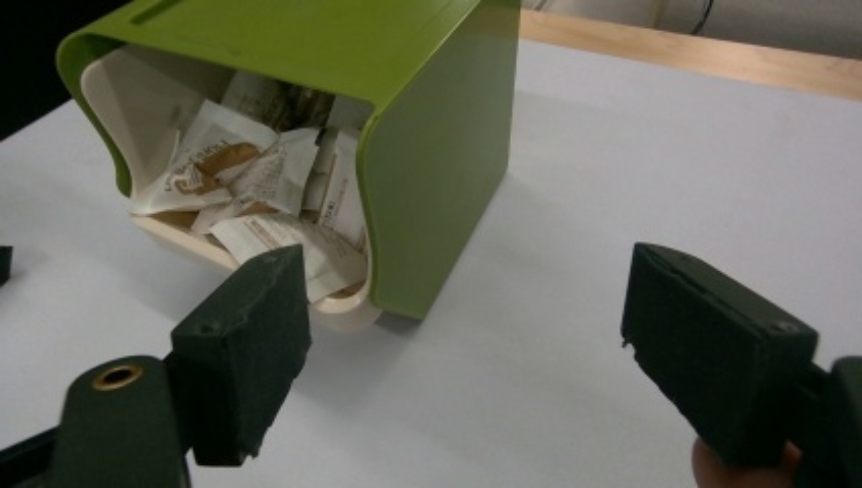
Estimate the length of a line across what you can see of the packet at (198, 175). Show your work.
Actual span: about 5.5 cm
Opposite edges: (171, 211), (243, 117)
Span in the image = sqrt((243 - 171)^2 + (211 - 117)^2) = 118 px
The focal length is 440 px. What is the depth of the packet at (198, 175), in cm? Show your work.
Distance = focal length * actual span / span in the image = 440 * 5.5 / 118 = 20.5 cm
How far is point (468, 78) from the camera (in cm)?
17.2
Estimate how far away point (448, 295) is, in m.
0.233
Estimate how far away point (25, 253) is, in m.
0.276
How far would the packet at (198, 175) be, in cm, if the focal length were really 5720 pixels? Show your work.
Distance = focal length * actual span / span in the image = 5720 * 5.5 / 118 = 266.6 cm
